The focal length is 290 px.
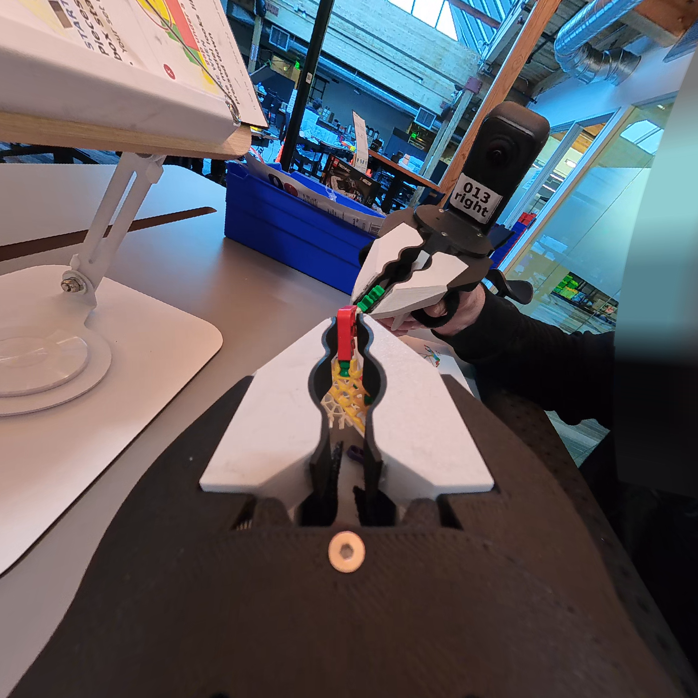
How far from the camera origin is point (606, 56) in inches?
123.63

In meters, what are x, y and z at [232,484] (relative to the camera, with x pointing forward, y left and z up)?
(0.064, 0.025, -0.029)

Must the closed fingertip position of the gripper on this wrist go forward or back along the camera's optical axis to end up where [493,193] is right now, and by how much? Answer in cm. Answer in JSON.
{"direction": "forward", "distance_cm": 8.2}

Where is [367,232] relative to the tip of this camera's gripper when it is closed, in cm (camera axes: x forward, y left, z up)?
(26.2, -2.6, 14.9)

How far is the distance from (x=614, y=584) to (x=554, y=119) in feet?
20.283

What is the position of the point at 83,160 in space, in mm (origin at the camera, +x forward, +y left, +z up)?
(2027, 1836, 1305)

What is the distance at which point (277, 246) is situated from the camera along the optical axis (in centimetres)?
45.4

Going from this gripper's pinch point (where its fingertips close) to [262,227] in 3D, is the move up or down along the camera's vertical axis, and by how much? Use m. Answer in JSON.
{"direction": "up", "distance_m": 0.166}

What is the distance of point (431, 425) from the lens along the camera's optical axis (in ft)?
0.253

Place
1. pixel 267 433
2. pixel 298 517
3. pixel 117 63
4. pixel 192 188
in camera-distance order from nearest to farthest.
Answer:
pixel 267 433 < pixel 117 63 < pixel 298 517 < pixel 192 188

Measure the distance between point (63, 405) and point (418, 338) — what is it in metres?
0.408

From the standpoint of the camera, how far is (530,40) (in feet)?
9.250

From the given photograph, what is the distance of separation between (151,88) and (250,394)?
13.5 cm

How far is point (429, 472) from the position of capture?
6.6 cm

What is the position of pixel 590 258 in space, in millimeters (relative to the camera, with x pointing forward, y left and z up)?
(3185, -2631, 983)

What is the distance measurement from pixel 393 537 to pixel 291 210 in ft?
1.443

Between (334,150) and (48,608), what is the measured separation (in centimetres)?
585.5

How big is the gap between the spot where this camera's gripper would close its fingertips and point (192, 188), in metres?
0.588

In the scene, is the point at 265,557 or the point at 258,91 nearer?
the point at 265,557

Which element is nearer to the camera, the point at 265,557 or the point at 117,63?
the point at 265,557

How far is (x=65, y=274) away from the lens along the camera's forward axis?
0.227 m

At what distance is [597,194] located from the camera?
3240 mm

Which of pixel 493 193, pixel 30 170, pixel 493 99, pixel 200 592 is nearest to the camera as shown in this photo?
pixel 200 592

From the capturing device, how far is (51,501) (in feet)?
0.471

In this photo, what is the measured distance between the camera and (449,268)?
0.215 m

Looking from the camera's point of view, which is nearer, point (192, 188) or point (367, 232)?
point (367, 232)

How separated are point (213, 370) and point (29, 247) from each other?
0.215 m
